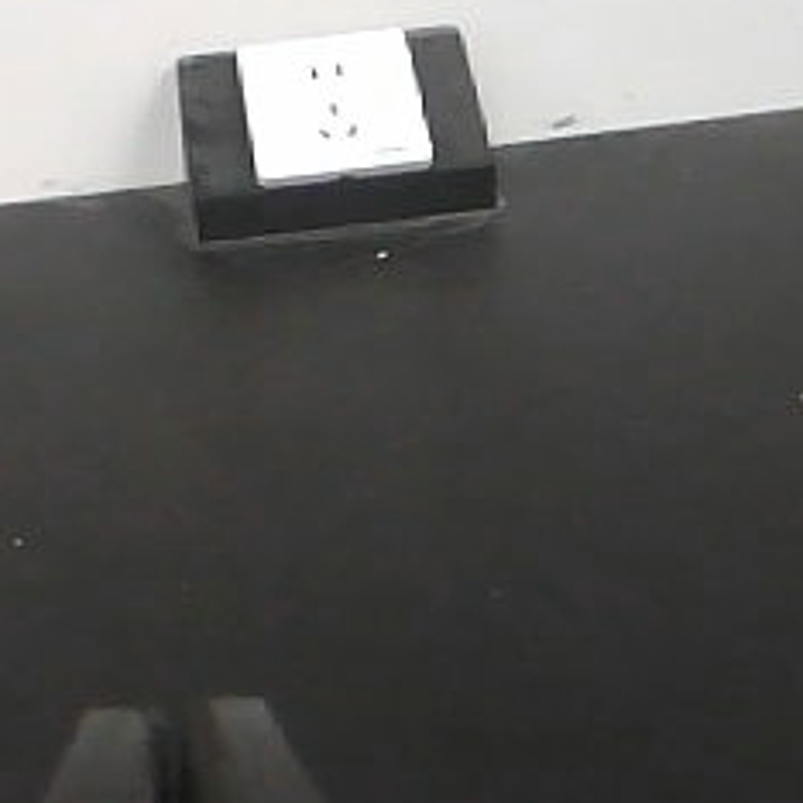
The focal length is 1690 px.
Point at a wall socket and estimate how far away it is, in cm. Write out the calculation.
Pixel: (334, 101)
Edges: (247, 117), (421, 96)
Apparent span = sqrt((421 - 247)^2 + (117 - 96)^2) = 175 px
Physical span ≈ 8.6 cm
Distance from the camera = focal length * physical span / apparent span = 1690 * 8.6 / 175 = 83.1 cm
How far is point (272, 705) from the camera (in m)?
0.49
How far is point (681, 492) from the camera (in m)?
0.57
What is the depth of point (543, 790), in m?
0.45
